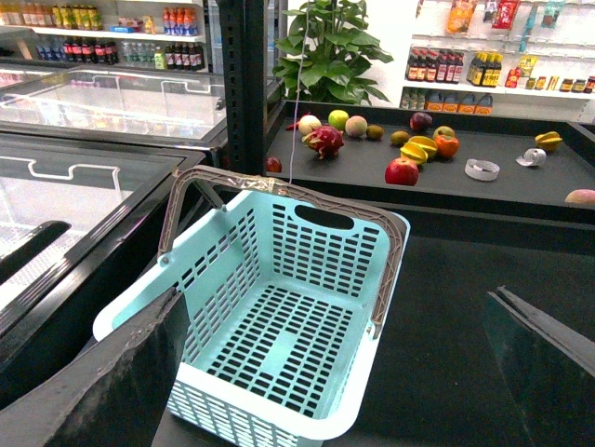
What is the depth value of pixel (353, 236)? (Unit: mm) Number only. 626
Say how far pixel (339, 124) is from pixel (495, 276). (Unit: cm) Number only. 89
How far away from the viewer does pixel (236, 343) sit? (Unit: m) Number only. 0.60
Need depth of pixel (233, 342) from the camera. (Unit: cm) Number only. 60
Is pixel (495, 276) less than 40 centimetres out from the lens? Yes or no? No
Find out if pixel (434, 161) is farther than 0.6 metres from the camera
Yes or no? Yes
